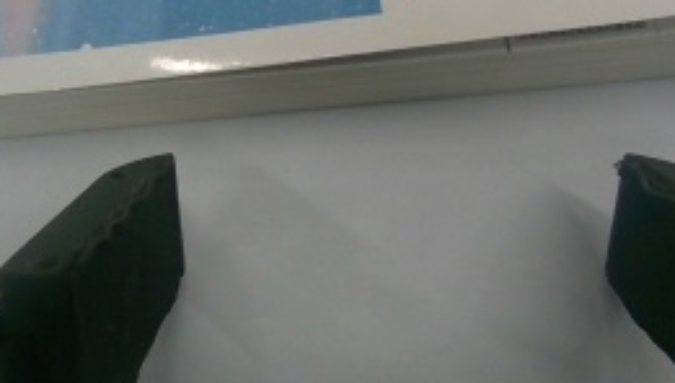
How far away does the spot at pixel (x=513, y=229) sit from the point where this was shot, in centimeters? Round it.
11 cm

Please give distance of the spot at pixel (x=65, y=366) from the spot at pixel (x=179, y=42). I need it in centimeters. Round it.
6 cm

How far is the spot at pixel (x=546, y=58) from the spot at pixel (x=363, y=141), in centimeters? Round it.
4 cm

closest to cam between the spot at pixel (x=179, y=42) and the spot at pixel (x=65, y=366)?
The spot at pixel (x=65, y=366)

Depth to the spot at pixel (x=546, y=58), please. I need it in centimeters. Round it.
10 cm

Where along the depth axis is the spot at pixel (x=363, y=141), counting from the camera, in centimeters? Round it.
11 cm

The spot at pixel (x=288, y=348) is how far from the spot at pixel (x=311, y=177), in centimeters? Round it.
3 cm

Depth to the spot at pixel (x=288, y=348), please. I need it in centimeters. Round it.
10 cm

